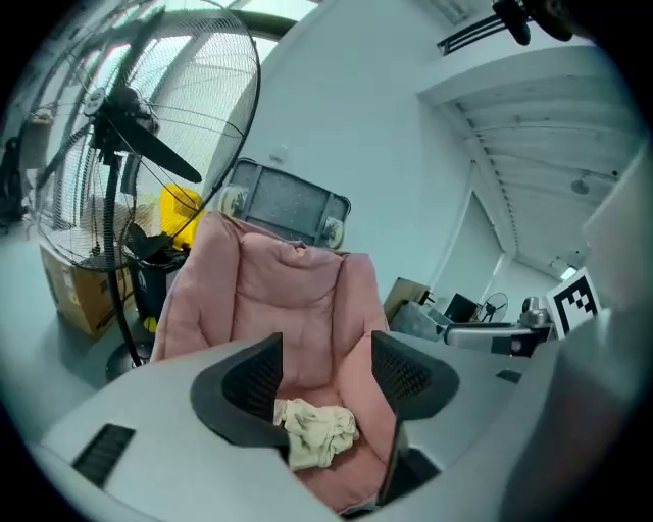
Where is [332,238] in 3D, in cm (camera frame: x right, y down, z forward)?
(2.9, -10.6, 76.7)

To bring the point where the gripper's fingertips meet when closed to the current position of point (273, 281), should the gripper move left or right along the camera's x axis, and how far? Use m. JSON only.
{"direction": "left", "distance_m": 0.172}

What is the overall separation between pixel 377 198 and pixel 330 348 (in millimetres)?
1092

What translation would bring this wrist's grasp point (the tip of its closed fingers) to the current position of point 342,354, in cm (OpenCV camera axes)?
(5.0, 28.8, 38.9)

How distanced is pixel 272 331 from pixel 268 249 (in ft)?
0.875

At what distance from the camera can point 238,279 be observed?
432 mm

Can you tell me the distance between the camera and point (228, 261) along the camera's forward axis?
391 millimetres

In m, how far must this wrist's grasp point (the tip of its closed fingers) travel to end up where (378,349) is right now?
0.036

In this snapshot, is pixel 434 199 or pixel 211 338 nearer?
pixel 211 338

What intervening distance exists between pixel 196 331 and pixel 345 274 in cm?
51.1

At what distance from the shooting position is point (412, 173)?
1160 millimetres

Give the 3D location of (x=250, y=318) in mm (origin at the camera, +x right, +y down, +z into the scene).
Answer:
(-232, 182, 427)

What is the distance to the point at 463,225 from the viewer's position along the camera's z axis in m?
1.750

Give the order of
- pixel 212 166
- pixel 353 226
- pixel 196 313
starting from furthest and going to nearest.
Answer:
pixel 353 226 > pixel 212 166 > pixel 196 313

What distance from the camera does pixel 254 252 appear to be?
44.2 centimetres

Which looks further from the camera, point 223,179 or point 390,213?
point 390,213

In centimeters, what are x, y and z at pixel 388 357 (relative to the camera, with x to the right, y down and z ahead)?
(3.3, 5.3, 7.1)

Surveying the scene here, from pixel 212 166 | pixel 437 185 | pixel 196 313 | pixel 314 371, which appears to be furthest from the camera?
pixel 437 185

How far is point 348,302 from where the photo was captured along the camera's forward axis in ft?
1.830

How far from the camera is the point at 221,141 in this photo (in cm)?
68.1

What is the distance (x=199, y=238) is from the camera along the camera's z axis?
337 mm

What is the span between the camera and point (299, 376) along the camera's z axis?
1.448ft

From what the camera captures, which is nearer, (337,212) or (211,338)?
(211,338)

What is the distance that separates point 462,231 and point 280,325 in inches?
100.77

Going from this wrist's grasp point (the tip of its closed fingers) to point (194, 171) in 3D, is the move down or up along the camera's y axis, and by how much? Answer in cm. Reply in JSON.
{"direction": "up", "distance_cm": 24.7}

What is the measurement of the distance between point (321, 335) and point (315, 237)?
20.64 inches

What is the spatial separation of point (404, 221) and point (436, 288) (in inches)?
51.96
